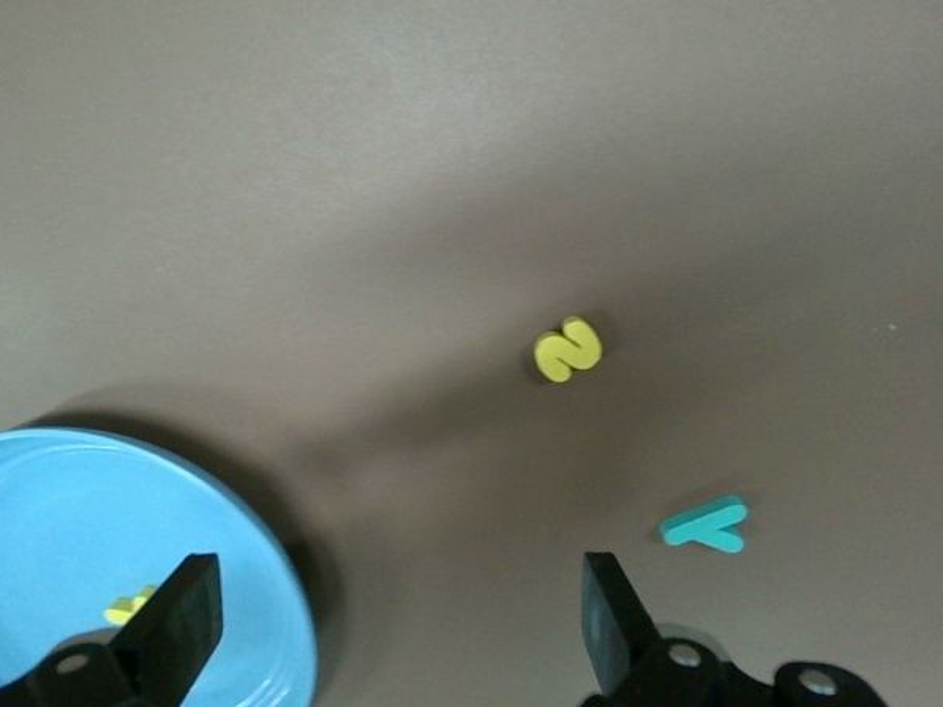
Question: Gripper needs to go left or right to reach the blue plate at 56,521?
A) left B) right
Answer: A

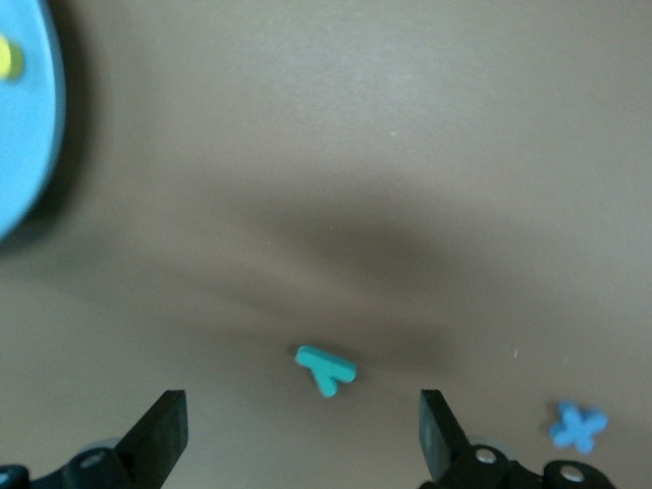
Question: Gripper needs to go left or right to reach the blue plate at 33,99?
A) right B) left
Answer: B

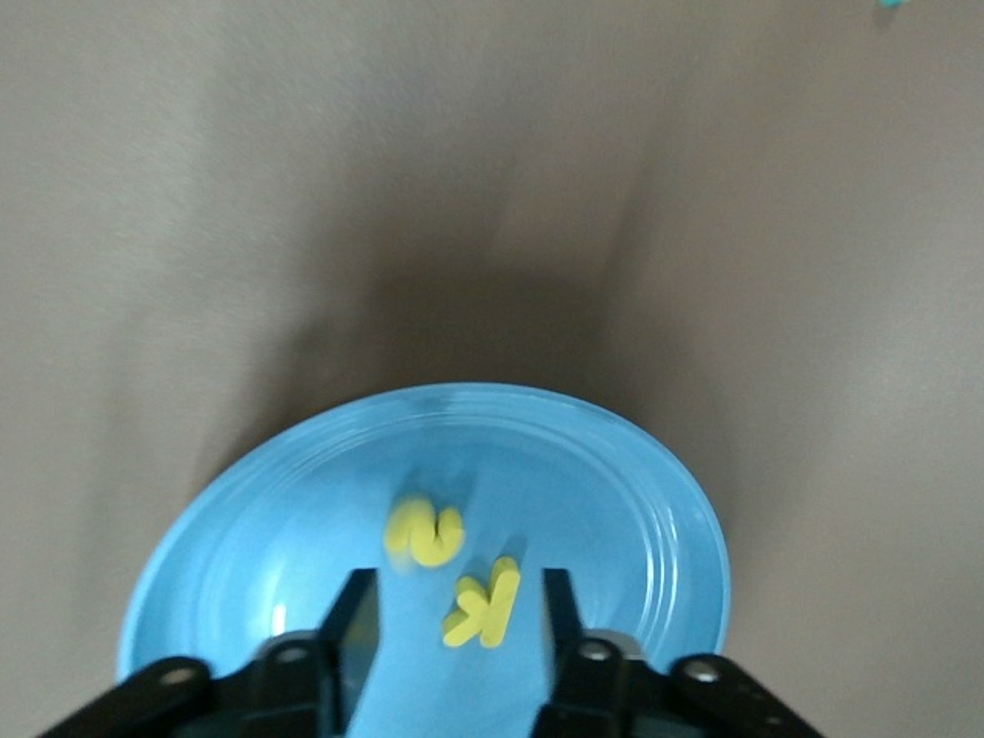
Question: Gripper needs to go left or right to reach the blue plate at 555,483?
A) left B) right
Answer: B

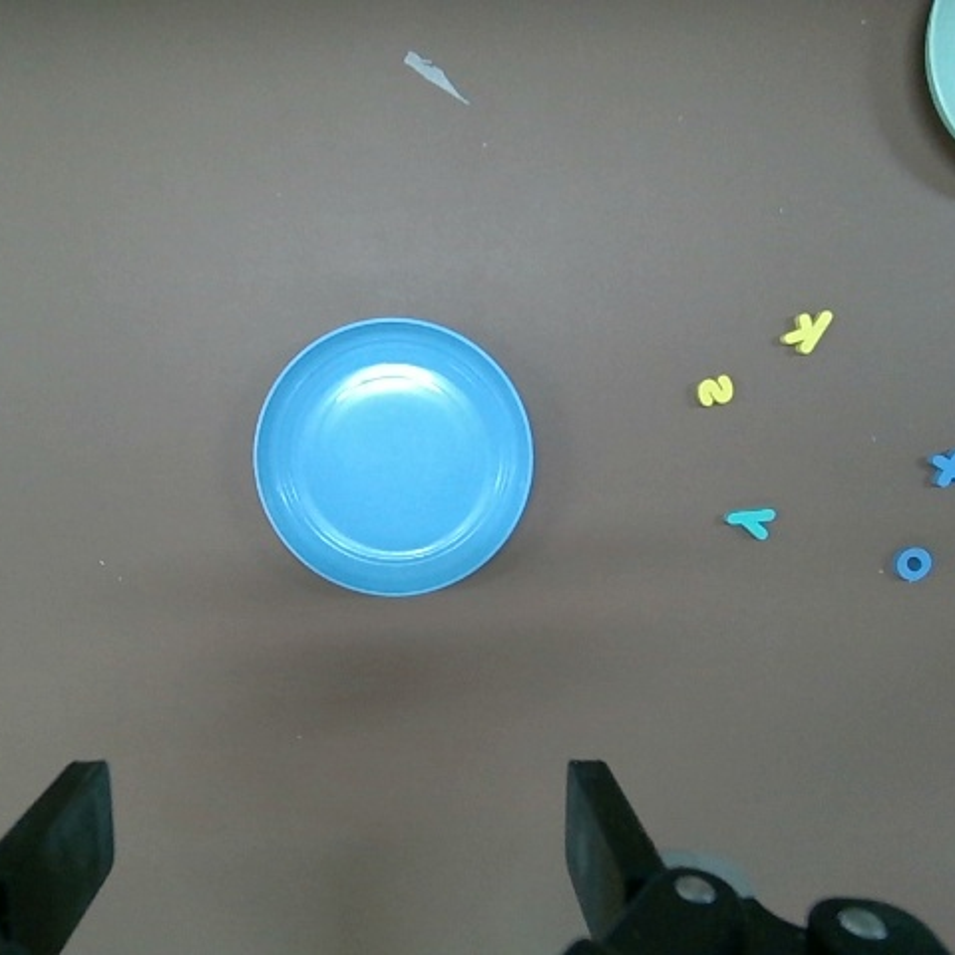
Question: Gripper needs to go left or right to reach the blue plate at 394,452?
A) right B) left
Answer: A

